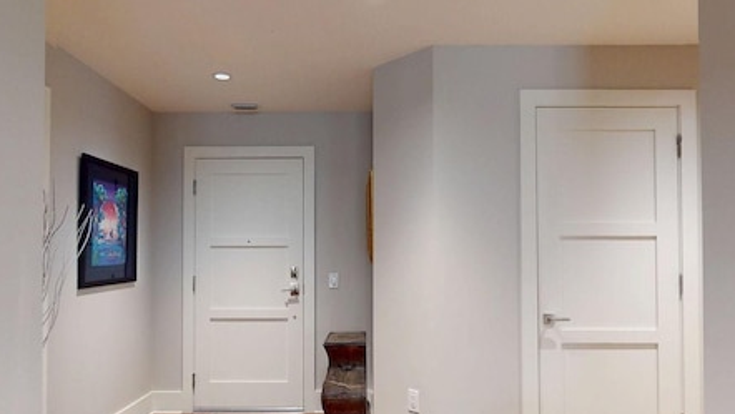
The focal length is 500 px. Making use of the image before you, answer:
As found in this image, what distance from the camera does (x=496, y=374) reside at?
267cm

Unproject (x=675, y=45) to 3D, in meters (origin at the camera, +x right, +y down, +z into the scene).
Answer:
(1.72, -0.89, 2.87)

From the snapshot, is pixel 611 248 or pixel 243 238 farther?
pixel 243 238

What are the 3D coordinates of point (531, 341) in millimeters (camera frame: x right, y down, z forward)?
(897, 740, 2682)

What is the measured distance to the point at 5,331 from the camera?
1.39m

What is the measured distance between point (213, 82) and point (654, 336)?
3.11m

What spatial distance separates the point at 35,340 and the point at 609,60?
3001mm

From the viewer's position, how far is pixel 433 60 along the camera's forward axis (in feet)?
9.31

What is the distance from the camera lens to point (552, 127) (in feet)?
9.21

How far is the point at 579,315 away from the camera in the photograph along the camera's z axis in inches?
107

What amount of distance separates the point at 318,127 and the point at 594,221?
2.28 meters

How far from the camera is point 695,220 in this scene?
8.99 feet

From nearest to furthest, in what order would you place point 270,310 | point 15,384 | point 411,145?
point 15,384
point 411,145
point 270,310

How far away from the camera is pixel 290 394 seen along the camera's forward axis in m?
3.90

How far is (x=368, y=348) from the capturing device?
12.5 feet

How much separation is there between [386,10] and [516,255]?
56.3 inches

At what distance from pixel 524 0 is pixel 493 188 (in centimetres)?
94

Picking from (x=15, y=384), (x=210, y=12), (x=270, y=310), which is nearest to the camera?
(x=15, y=384)

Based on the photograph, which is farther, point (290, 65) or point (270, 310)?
point (270, 310)

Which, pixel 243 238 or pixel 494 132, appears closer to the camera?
pixel 494 132

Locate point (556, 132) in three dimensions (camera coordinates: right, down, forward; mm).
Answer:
(1046, -408, 2804)

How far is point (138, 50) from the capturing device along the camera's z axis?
288cm

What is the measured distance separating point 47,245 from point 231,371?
1816 mm
